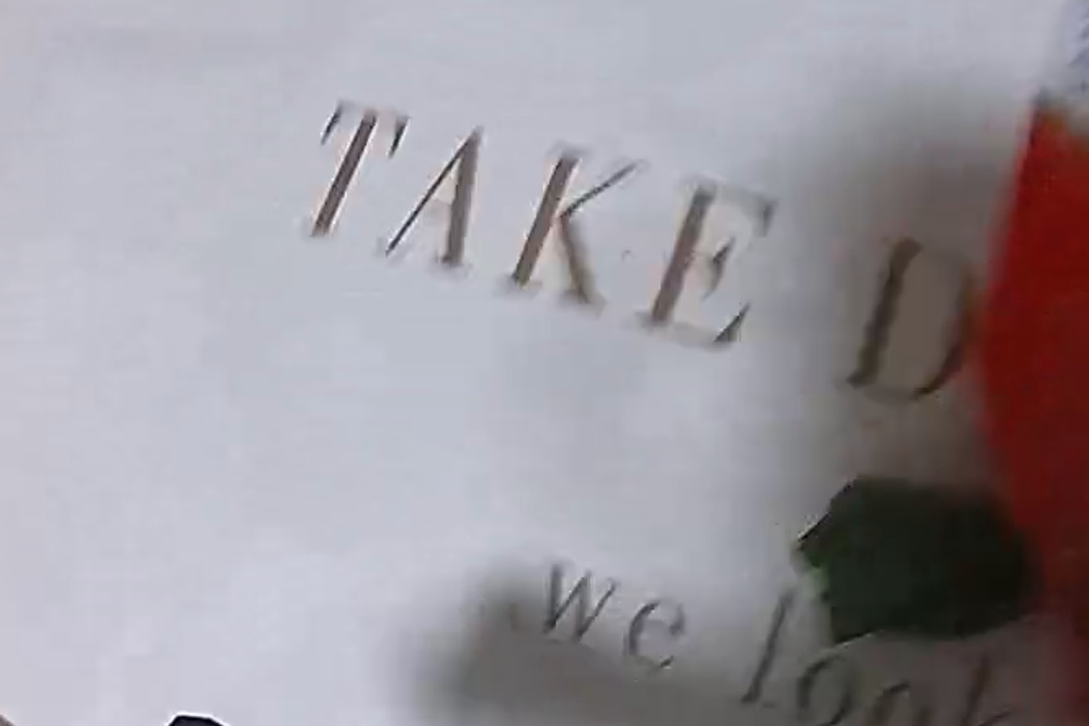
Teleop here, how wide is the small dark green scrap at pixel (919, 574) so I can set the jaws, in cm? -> I'd estimate 2.4 centimeters.
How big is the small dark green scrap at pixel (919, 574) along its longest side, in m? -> around 0.036 meters
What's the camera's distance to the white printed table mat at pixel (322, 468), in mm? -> Roughly 173 millimeters.
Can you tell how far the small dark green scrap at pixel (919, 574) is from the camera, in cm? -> 14.9 centimeters, roughly.
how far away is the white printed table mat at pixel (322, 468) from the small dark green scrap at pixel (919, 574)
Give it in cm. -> It comes to 10.4 centimeters.
